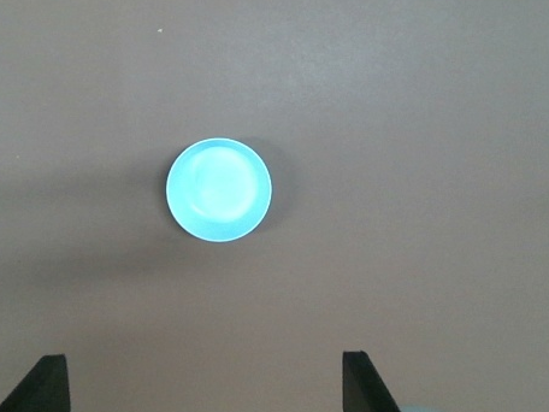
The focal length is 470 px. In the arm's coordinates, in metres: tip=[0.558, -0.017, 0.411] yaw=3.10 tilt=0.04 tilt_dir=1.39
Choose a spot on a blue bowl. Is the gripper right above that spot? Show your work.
Blue bowl: pixel (218, 182)
Spot straight below the gripper: (226, 186)
Gap right in the image ≈ -0.009 m
Gap up in the image ≈ 0.005 m
Image right, in the arm's axes = (cos(yaw), sin(yaw)) = (cos(3.10), sin(3.10)) = (-0.999, 0.042)
Image up, in the arm's axes = (-sin(yaw), cos(yaw)) = (-0.042, -0.999)
Move = gap right × image right + gap up × image up = -0.009 × (-0.999, 0.042) + 0.005 × (-0.042, -0.999) = (0.009, -0.005) m
Goal = tip + move = (0.558, -0.017) + (0.009, -0.005) = (0.567, -0.022) m
Length of the move = √(0.009² + (-0.005)²) = 0.010 m
Lined up (within 0.02 m)? 0.010 < 0.02, so yes
